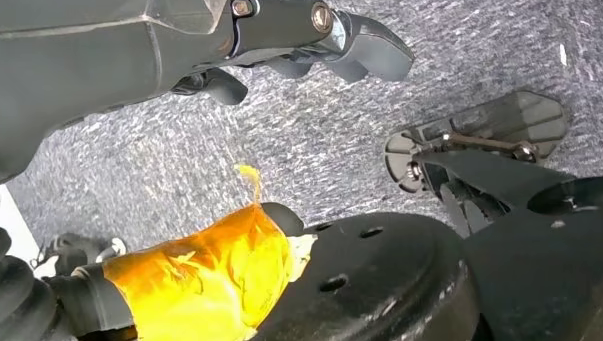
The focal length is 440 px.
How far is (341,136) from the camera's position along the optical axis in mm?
672

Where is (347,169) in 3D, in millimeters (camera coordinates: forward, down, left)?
(685, -1, -72)

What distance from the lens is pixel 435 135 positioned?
591 millimetres

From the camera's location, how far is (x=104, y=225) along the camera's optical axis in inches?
40.44

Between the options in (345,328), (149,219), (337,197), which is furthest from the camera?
(149,219)

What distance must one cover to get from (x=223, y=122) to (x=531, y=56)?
0.48m

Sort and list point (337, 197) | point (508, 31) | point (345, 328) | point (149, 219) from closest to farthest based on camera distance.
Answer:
point (345, 328) < point (508, 31) < point (337, 197) < point (149, 219)

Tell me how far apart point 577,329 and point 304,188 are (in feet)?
1.99

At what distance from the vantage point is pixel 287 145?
723mm

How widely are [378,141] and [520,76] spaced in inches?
8.01

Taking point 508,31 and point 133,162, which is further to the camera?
point 133,162

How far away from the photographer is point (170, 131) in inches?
33.03

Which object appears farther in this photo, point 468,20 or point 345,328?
point 468,20

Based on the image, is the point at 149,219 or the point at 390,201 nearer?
the point at 390,201

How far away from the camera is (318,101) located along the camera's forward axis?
67.2cm

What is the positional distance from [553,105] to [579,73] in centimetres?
4.4

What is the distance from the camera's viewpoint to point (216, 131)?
786 mm

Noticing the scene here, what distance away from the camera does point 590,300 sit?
0.14 m

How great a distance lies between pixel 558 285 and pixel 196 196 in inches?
30.35

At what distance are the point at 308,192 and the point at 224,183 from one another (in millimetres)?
177

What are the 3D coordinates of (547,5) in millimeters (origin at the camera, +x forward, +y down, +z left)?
(502, -188, -281)

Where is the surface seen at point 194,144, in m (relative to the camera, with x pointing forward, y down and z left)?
(0.821, -0.049, 0.203)

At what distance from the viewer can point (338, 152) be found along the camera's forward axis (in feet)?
2.24
